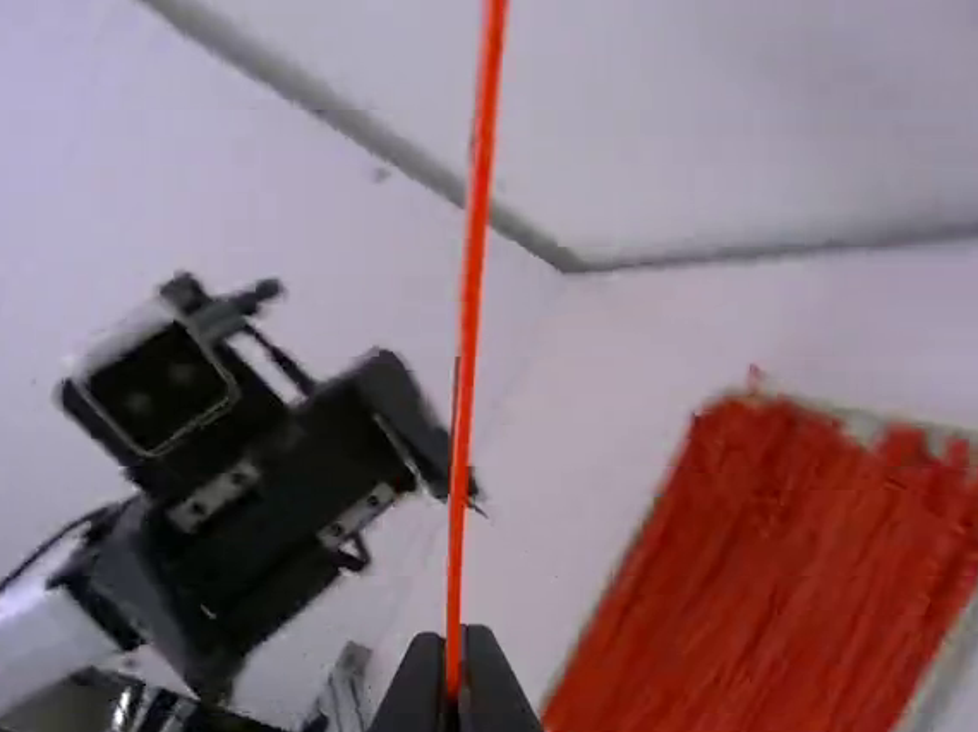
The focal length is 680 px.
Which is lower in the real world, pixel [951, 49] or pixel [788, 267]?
pixel [788, 267]
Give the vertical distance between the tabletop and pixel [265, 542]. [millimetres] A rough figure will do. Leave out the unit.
308
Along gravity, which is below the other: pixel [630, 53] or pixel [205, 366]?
pixel [630, 53]
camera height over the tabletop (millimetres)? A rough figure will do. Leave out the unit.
352
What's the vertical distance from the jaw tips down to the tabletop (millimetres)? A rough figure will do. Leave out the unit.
306
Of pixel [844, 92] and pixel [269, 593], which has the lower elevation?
pixel [844, 92]
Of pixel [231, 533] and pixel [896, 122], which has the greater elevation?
pixel [231, 533]
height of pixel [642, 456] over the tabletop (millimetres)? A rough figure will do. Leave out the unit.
0
